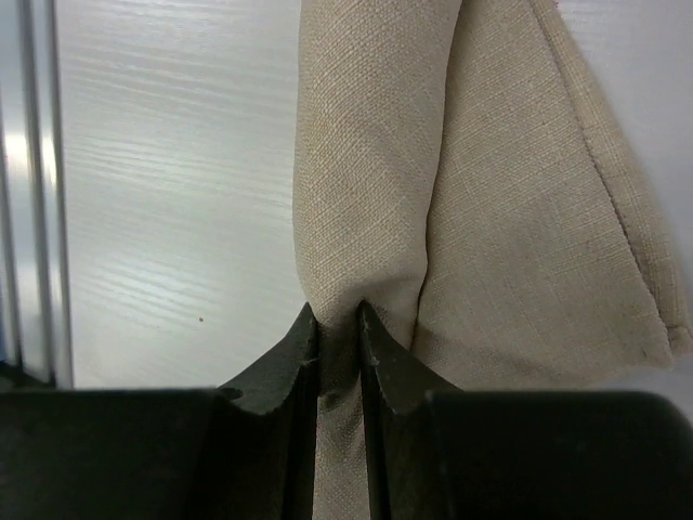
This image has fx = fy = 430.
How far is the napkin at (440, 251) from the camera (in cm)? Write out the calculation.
Real size ≈ 10.6 cm
Edge pixels: (297, 262), (669, 236)
Size in pixels = √((669 - 297)² + (262 - 236)²) = 373 px
Distance from the camera = focal length × real size / size in pixels = 430 × 10.6 / 373 = 12.2 cm
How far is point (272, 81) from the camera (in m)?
0.15
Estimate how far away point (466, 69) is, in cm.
12.7
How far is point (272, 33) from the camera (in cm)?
15.0
